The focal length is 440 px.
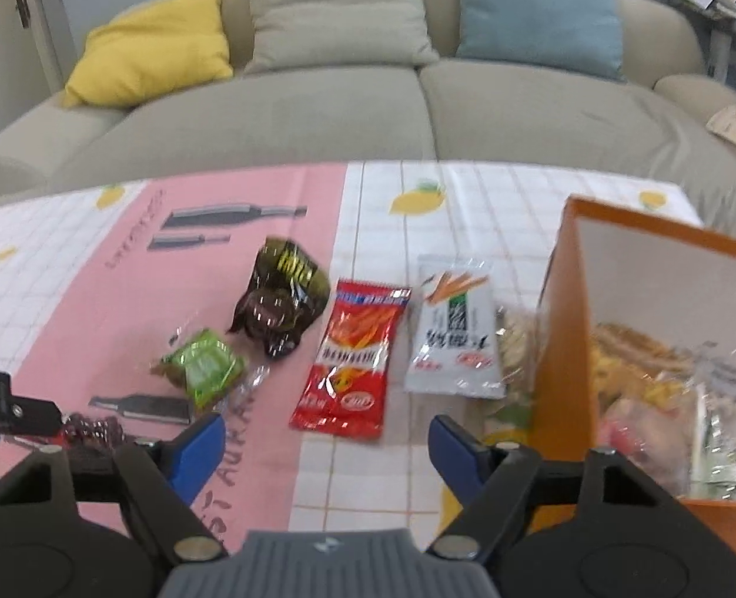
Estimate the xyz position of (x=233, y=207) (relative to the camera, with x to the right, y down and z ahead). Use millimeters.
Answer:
(-157, -109, 494)

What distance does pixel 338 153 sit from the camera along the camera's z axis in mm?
598

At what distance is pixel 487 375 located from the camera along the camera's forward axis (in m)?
0.270

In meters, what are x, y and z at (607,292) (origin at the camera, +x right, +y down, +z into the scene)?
(0.189, -0.007, 0.310)

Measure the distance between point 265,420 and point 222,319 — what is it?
0.112 metres

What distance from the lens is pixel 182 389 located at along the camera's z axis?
1.001 feet

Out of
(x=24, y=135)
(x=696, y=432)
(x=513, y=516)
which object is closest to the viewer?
(x=513, y=516)

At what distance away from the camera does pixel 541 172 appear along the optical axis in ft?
1.757

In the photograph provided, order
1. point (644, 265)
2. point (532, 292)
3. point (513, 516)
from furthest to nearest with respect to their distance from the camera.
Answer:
point (532, 292)
point (644, 265)
point (513, 516)

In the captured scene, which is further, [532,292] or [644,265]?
[532,292]

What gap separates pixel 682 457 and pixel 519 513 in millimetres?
208

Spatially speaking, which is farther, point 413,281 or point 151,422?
point 413,281

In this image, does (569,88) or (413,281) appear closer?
(413,281)

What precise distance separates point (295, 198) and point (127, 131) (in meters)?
0.518

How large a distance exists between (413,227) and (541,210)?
15.7 cm

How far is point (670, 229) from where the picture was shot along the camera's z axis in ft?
0.845

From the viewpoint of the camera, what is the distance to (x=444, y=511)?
0.236 meters

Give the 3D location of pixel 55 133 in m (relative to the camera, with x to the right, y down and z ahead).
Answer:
(-0.676, -0.379, 0.742)

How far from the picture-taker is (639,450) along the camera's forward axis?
0.652 feet

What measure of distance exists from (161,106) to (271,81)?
0.247m

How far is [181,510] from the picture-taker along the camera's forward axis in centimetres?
6.1

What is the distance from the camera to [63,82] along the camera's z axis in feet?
6.906

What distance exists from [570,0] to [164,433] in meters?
1.218
